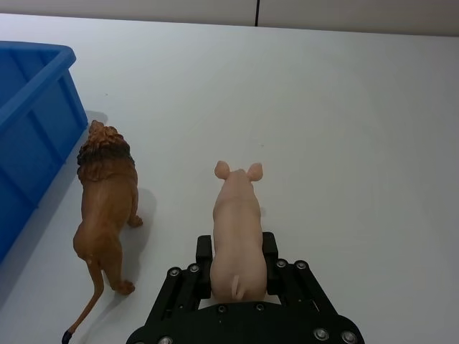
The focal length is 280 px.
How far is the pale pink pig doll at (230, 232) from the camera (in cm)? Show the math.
Physical span ≈ 2.7 cm
Edges: (213, 232), (262, 232)
Span in pixels = 262 − 213 = 49 px
Depth = focal length × physical span / span in pixels = 280 × 2.7 / 49 = 15.4 cm
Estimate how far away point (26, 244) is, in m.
0.19
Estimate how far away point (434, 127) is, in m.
0.29
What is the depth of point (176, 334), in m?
0.10
